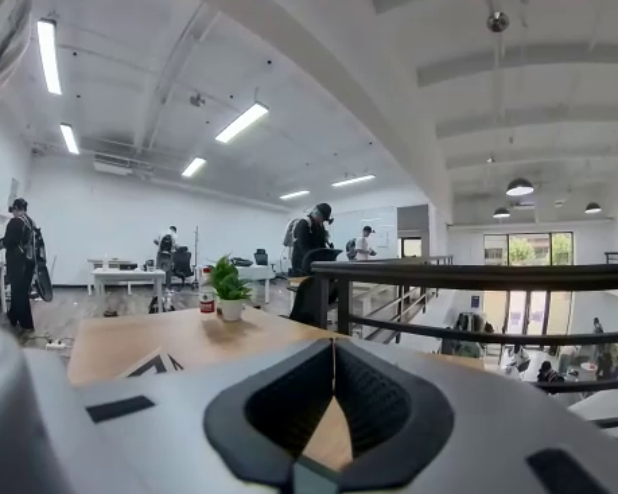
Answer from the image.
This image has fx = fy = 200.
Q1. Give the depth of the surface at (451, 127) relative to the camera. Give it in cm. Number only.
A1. 345

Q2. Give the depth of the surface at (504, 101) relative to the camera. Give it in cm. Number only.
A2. 228

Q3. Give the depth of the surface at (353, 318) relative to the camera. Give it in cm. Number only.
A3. 88

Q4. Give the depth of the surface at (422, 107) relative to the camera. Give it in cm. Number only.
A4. 289

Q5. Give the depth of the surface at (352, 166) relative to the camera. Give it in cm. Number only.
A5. 601

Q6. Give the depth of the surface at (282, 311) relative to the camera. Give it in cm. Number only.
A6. 414

